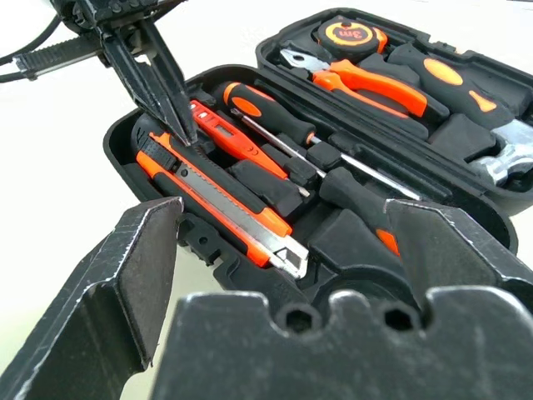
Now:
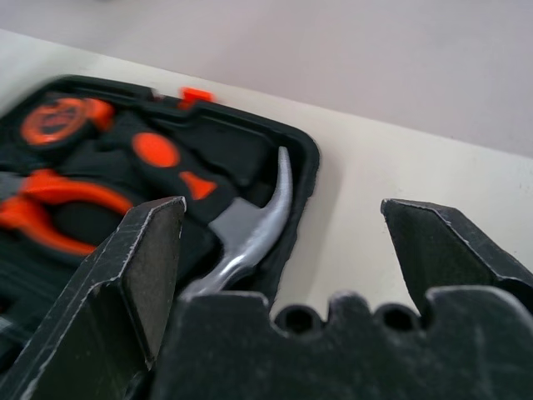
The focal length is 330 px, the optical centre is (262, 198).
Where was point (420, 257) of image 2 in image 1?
on the gripper
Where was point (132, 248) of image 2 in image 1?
on the gripper
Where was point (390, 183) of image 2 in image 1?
out of view
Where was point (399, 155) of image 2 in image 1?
out of view
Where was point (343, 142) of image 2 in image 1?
out of view
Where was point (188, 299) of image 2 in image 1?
on the gripper
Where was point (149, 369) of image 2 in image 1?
on the gripper
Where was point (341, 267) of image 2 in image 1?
out of view
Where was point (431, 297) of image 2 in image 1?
on the gripper
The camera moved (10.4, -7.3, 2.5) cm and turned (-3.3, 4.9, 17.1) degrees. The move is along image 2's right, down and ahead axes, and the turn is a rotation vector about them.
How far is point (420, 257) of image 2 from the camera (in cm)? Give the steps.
In image 1: it moves with the camera, so can't triangulate
Depth by eye ~ 8.2 cm
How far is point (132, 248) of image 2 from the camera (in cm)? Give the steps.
In image 1: it moves with the camera, so can't triangulate
Depth by eye ~ 6.4 cm
